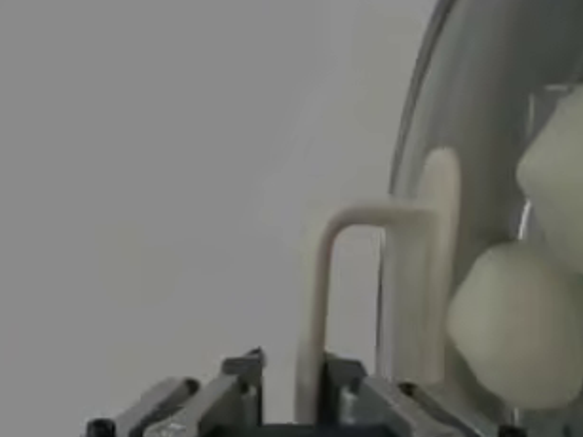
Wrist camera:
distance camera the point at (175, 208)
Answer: Somewhere near 52.1 cm.
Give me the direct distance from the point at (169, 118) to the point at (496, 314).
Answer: 31.5 cm or so.
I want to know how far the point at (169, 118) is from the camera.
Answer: Close to 50.4 cm.
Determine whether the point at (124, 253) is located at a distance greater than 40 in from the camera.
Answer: No.
